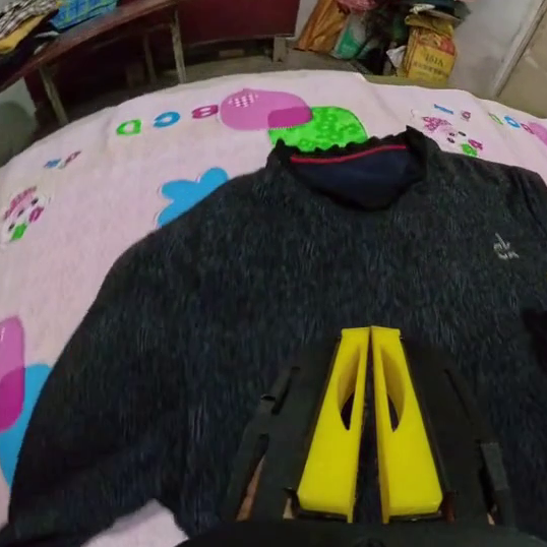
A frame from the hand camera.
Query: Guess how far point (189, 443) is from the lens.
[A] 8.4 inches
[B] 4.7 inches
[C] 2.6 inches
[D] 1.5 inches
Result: [A] 8.4 inches
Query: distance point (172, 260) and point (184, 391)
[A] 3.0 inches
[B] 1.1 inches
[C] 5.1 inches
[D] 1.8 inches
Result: [C] 5.1 inches
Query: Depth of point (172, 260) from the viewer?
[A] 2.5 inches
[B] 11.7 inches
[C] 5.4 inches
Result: [B] 11.7 inches
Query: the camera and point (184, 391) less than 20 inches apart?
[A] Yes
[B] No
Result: [A] Yes
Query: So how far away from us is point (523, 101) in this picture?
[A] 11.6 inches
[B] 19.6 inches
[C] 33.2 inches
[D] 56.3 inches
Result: [D] 56.3 inches
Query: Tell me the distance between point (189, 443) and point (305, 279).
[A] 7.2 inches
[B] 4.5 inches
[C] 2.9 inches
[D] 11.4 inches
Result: [A] 7.2 inches
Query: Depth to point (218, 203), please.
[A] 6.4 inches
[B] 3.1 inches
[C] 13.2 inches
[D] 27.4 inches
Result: [C] 13.2 inches
